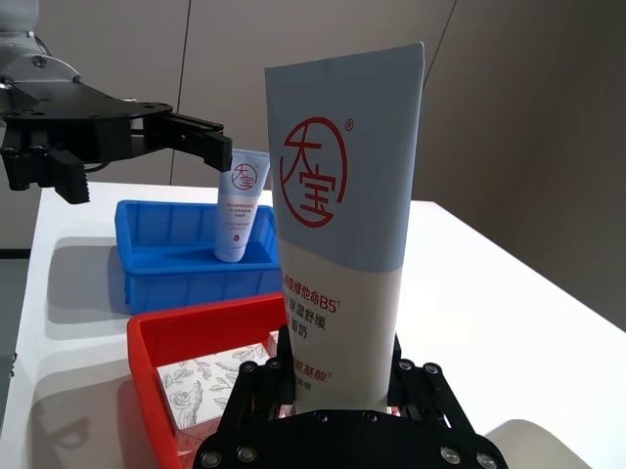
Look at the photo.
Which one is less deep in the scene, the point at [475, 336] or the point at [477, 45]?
It looks like the point at [475, 336] is nearer.
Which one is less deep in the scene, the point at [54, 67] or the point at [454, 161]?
It looks like the point at [54, 67] is nearer.
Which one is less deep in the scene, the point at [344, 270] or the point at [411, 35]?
It looks like the point at [344, 270] is nearer.
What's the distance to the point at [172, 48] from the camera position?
That's 1.23 m.
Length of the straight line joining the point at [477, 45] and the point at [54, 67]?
About 1.79 m.
